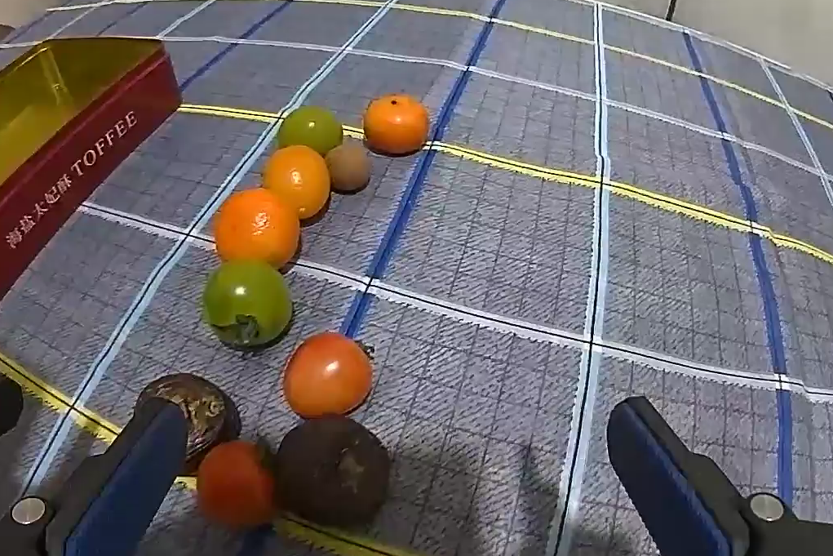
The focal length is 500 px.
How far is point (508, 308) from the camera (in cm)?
22.1
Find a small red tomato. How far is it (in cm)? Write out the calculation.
Location: (330, 372)
Endpoints: (283, 374), (372, 374)
Size in the image = 372 - 283 = 89 px
Real size ~ 3.2 cm
Depth = focal length * real size / size in the image = 500 * 3.2 / 89 = 18.0 cm
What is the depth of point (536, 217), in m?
0.258
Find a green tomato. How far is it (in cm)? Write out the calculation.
Location: (244, 299)
Endpoints: (201, 304), (291, 304)
Size in the image = 291 - 201 = 90 px
Real size ~ 3.7 cm
Depth = focal length * real size / size in the image = 500 * 3.7 / 90 = 20.6 cm
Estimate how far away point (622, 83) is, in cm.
36.0
